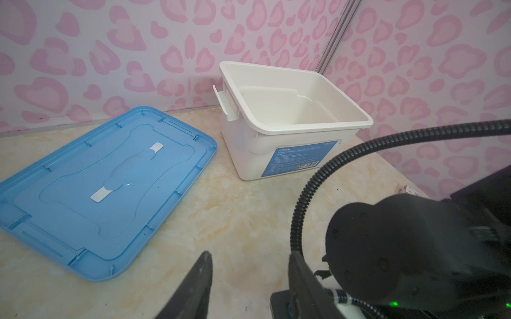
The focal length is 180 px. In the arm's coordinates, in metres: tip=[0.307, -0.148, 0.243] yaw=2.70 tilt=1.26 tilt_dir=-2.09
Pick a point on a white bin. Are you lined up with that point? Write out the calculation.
White bin: at (290, 154)
Spot straight below the gripper: (205, 318)
Gap right in the image ≈ 0.133 m
Gap up in the image ≈ 0.251 m
Image right, in the arm's axes = (cos(yaw), sin(yaw)) = (cos(2.70), sin(2.70)) = (-0.904, 0.427)
Image up, in the arm's axes = (-sin(yaw), cos(yaw)) = (-0.427, -0.904)
Move = gap right × image right + gap up × image up = 0.133 × (-0.904, 0.427) + 0.251 × (-0.427, -0.904) = (-0.227, -0.170) m
Target = tip + move = (0.307, -0.148) + (-0.227, -0.170) = (0.080, -0.318) m
Distance to move = √((-0.227)² + (-0.170)²) = 0.284 m
Lined up (within 0.02 m)? 0.284 ≥ 0.02, so no
